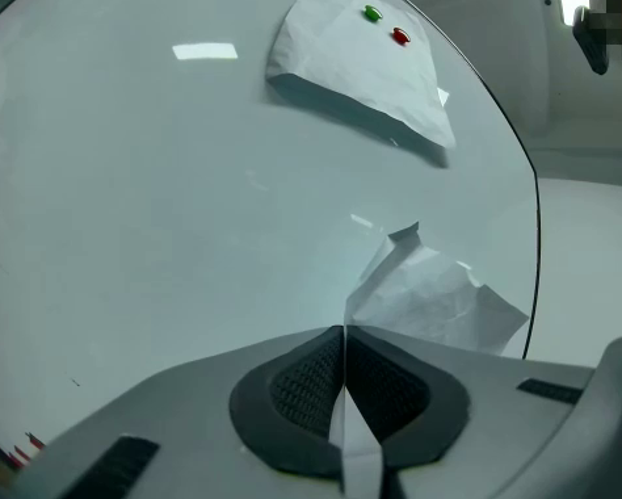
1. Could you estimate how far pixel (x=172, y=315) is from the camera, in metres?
0.096
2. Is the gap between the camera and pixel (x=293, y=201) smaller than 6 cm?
no
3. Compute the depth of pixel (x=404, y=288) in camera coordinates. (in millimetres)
122
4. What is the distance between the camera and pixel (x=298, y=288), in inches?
4.7
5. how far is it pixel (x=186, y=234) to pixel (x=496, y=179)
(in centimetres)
39.6
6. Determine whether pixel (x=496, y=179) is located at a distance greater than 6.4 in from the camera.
yes
